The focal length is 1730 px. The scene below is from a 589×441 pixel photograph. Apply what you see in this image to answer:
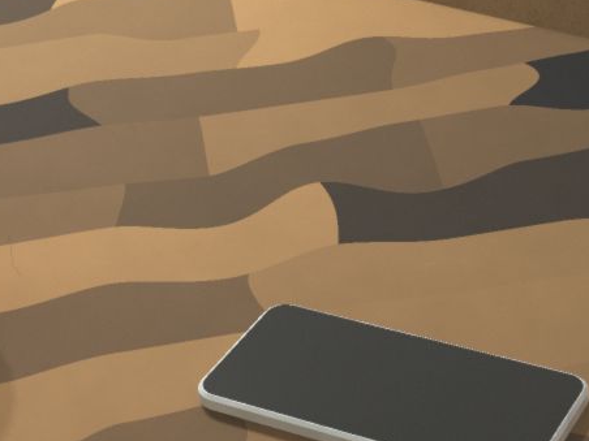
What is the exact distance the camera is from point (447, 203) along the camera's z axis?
84.2cm

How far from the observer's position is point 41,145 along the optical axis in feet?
3.046

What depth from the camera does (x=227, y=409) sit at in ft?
2.340

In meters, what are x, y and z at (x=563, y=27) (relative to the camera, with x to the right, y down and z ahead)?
(0.153, -0.110, 0.984)

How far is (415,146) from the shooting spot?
892 mm

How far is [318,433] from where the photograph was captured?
0.693 m

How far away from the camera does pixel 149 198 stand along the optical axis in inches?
34.29

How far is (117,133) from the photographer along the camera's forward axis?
0.932 metres

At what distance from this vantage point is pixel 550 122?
90.0 centimetres
